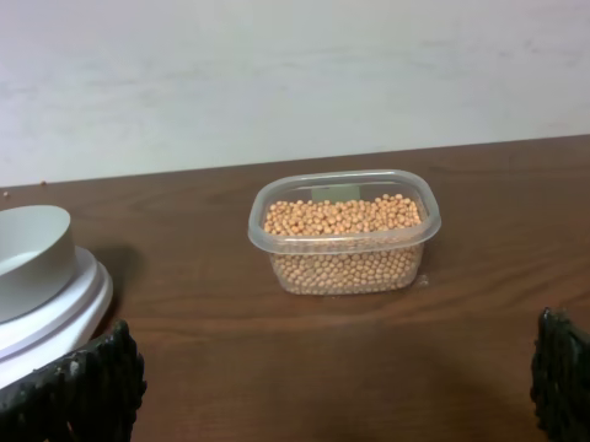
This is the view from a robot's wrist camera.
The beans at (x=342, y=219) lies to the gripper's right.
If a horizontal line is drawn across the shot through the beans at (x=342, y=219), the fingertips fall below it.
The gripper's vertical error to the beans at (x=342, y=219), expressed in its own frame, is 7.7 cm down.
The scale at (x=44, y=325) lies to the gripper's left.
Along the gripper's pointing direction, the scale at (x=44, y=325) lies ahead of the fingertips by 16.5 cm.
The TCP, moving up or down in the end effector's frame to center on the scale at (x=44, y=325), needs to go 12.7 cm down.
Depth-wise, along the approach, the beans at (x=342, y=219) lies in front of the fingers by 25.1 cm.
